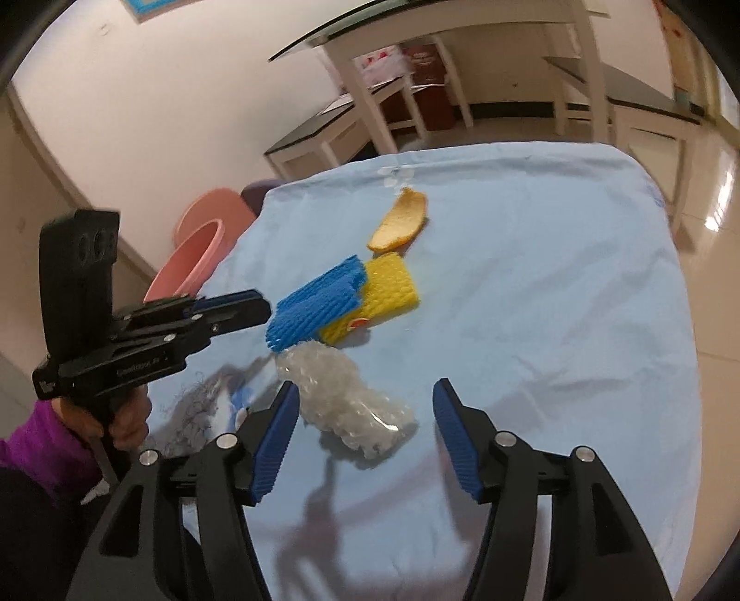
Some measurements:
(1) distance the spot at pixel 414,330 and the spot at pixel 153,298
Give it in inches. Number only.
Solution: 20.0
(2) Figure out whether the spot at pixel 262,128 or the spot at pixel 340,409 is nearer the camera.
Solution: spot at pixel 340,409
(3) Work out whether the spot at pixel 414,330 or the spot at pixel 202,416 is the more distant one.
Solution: spot at pixel 202,416
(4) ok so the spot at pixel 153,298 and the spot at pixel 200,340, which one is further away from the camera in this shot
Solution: spot at pixel 153,298
